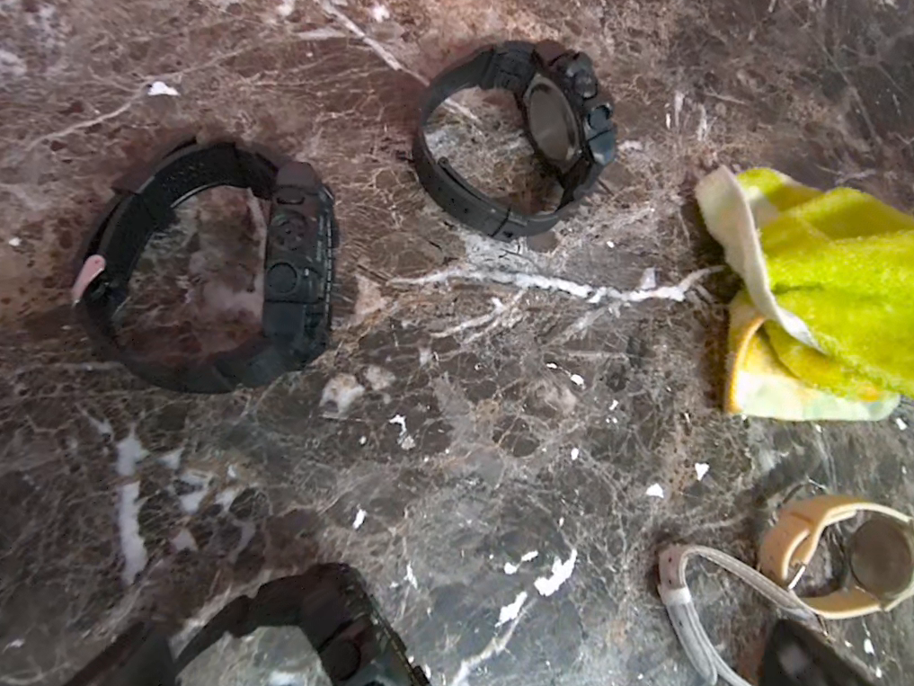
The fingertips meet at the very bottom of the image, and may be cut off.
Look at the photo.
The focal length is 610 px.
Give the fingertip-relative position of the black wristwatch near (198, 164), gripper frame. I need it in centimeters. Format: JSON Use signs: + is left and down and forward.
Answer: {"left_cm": 8.4, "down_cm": -3.9, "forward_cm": 13.0}
